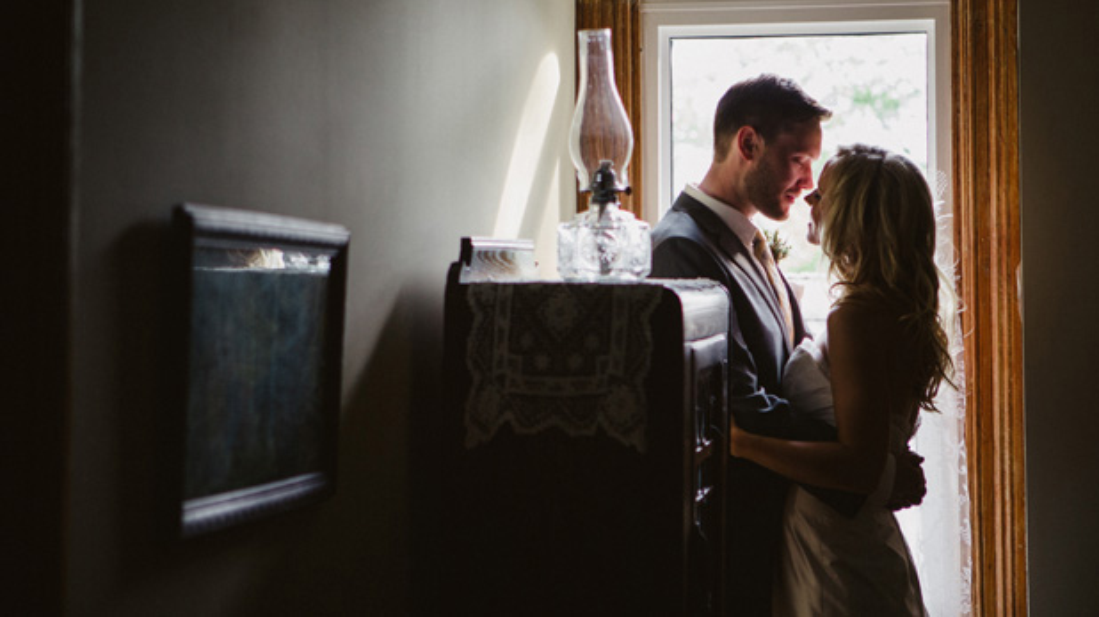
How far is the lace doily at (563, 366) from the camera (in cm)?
157.1
